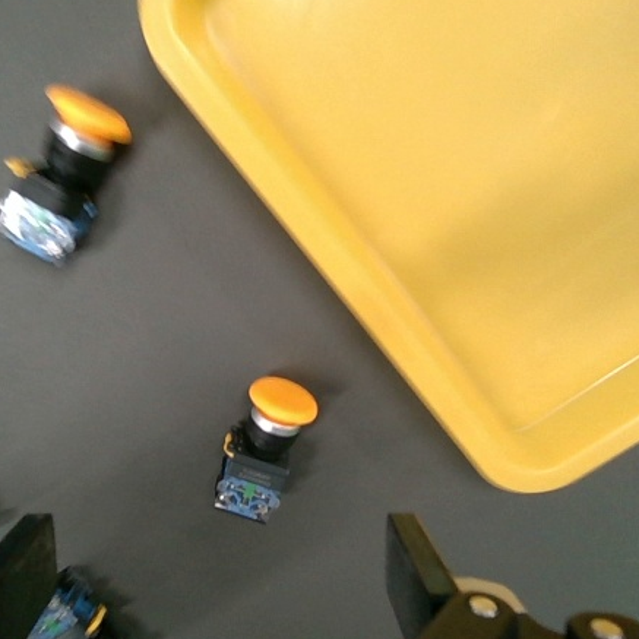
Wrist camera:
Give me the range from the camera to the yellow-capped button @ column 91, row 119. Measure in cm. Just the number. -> 25.5
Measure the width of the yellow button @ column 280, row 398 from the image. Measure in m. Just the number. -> 0.037
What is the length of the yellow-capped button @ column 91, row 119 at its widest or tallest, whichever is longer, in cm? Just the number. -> 4.1
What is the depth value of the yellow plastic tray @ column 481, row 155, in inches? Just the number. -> 10.8
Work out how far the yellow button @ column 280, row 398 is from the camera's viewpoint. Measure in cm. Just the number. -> 30.1
